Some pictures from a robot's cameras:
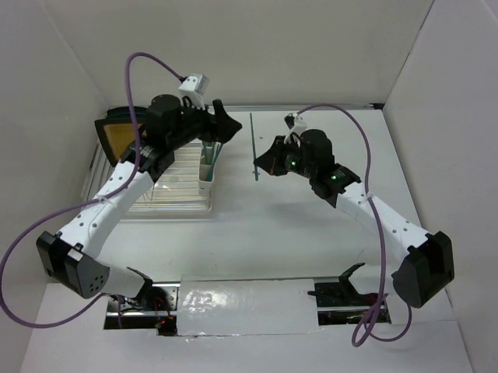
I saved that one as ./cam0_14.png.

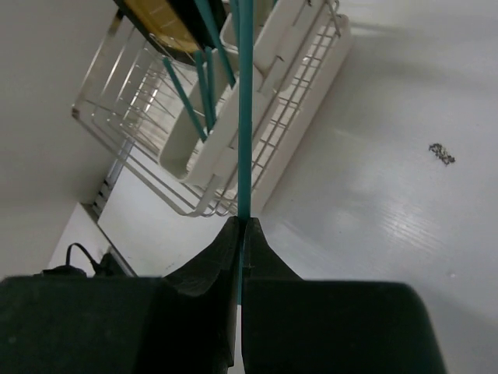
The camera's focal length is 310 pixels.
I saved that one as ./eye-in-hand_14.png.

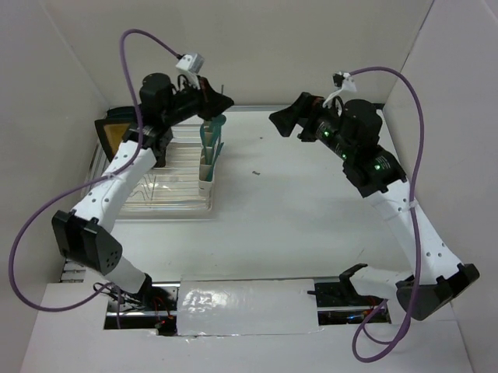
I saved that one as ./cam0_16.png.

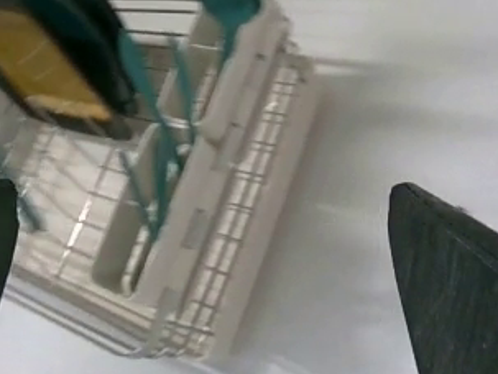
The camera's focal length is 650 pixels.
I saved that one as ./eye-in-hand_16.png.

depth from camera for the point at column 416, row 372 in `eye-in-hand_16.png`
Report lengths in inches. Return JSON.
{"result_in": 19.7}
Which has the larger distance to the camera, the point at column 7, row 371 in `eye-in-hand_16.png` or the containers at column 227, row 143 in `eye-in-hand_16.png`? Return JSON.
{"result": "point at column 7, row 371 in `eye-in-hand_16.png`"}
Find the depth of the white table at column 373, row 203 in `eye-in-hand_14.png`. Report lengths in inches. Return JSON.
{"result_in": 13.7}
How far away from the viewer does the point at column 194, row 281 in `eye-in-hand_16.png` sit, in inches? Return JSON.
{"result_in": 19.7}
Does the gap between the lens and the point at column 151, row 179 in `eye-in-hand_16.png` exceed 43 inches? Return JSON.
{"result": false}
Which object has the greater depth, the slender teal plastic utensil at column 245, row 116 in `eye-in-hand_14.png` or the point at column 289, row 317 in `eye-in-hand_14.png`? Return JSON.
{"result": "slender teal plastic utensil at column 245, row 116 in `eye-in-hand_14.png`"}
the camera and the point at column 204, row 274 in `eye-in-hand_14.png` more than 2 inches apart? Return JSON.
{"result": true}
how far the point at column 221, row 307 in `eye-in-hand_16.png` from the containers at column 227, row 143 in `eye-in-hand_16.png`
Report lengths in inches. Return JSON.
{"result_in": 5.7}
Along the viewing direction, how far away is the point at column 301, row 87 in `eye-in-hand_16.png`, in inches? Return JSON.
{"result_in": 22.8}
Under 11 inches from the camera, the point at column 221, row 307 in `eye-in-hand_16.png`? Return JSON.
{"result": false}
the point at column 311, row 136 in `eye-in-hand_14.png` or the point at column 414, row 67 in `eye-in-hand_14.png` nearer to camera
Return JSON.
{"result": "point at column 414, row 67 in `eye-in-hand_14.png`"}
